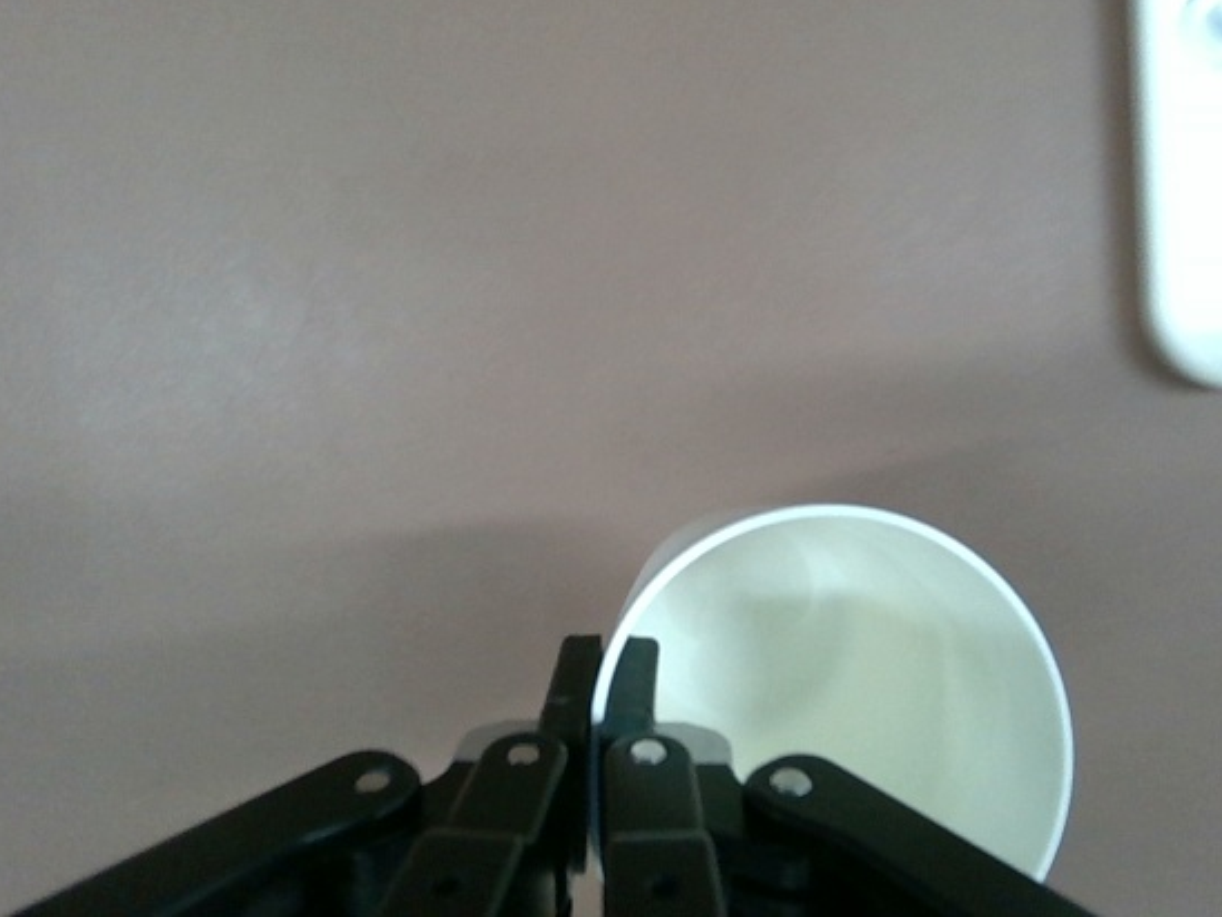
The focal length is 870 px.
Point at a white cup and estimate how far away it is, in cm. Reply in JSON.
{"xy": [839, 632], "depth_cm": 20.6}
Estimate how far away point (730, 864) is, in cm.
10.8
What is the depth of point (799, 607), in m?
0.209
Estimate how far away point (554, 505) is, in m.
0.305
